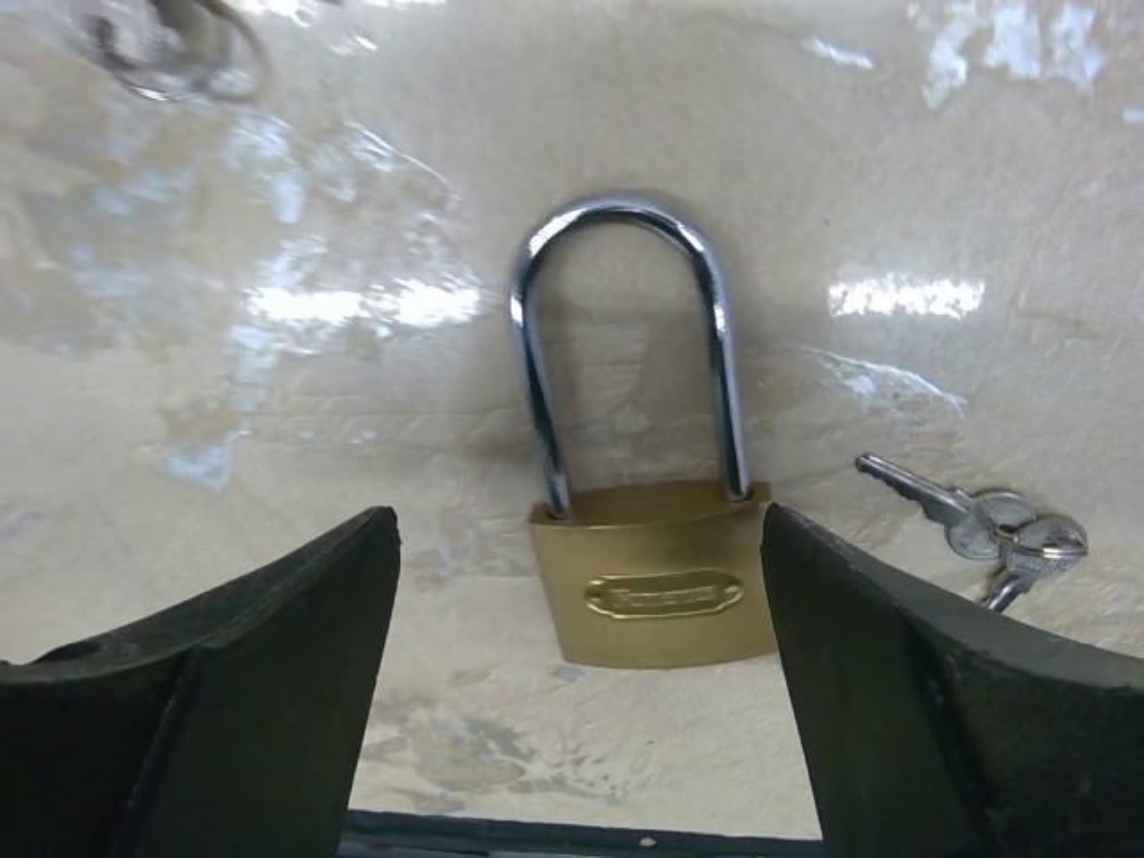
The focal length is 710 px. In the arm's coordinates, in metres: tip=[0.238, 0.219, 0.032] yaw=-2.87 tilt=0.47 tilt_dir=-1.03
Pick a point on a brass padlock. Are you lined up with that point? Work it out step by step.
Brass padlock: at (649, 567)
Going straight down, the gripper lands at: (593, 474)
Gap right in the picture ≈ 0.016 m
Gap up in the picture ≈ -0.019 m
Picture right, in the arm's axes = (cos(yaw), sin(yaw)) = (cos(-2.87), sin(-2.87)) = (-0.963, -0.268)
Picture up, in the arm's axes = (-sin(yaw), cos(yaw)) = (0.268, -0.963)
Move = gap right × picture right + gap up × picture up = 0.016 × (-0.963, -0.268) + (-0.019) × (0.268, -0.963) = (-0.021, 0.014) m
Goal = tip + move = (0.238, 0.219) + (-0.021, 0.014) = (0.217, 0.233) m
Length of the move = √((-0.021)² + 0.014²) = 0.025 m
Lined up (within 0.02 m)? 0.025 ≥ 0.02, so no
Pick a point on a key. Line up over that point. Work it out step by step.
Key: at (1043, 549)
Going straight down, the gripper lands at: (593, 474)
Gap right in the picture ≈ 0.107 m
Gap up in the picture ≈ -0.014 m
Picture right, in the arm's axes = (cos(yaw), sin(yaw)) = (cos(-2.87), sin(-2.87)) = (-0.963, -0.268)
Picture up, in the arm's axes = (-sin(yaw), cos(yaw)) = (0.268, -0.963)
Move = gap right × picture right + gap up × picture up = 0.107 × (-0.963, -0.268) + (-0.014) × (0.268, -0.963) = (-0.107, -0.015) m
Goal = tip + move = (0.238, 0.219) + (-0.107, -0.015) = (0.131, 0.204) m
Length of the move = √((-0.107)² + (-0.015)²) = 0.108 m
Already lined up (within 0.02 m)? 0.108 ≥ 0.02, so no
